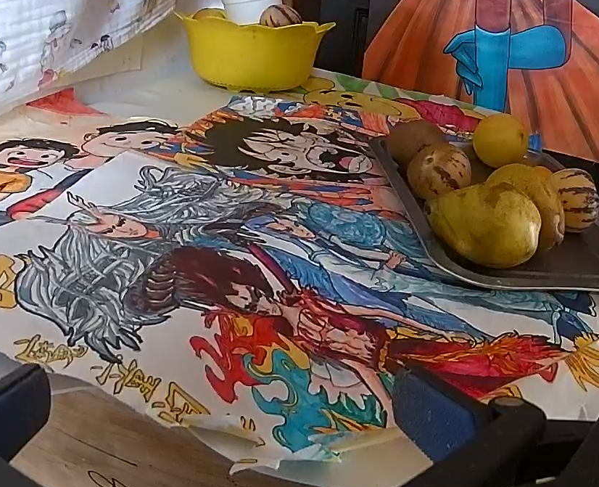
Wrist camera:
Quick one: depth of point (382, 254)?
Roughly 331 mm from the viewpoint.

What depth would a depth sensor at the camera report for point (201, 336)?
Roughly 207 mm.

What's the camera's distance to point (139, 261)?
Looks like 267 mm.

